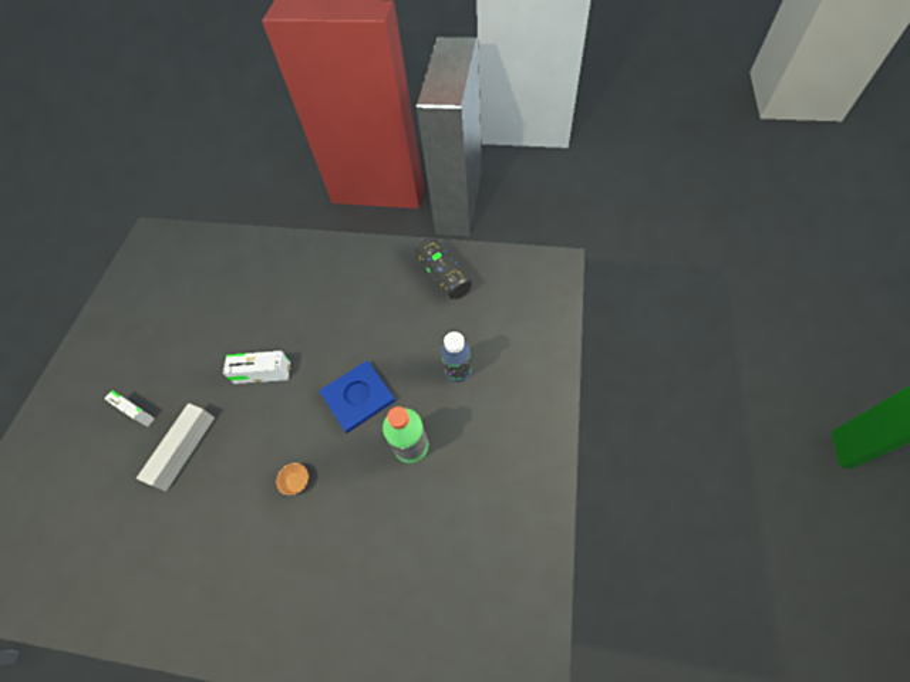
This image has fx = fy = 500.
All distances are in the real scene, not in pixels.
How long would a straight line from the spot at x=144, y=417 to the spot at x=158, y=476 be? Around 5.1 inches.
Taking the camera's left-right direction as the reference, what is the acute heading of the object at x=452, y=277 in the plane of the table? Around 57°.
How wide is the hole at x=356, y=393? Around 1.8 inches.
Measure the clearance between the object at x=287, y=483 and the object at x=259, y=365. Around 6.5 inches.
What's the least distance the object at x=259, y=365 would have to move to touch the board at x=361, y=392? Around 2.8 inches.
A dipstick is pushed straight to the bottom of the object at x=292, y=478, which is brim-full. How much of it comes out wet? Around 0.6 inches.
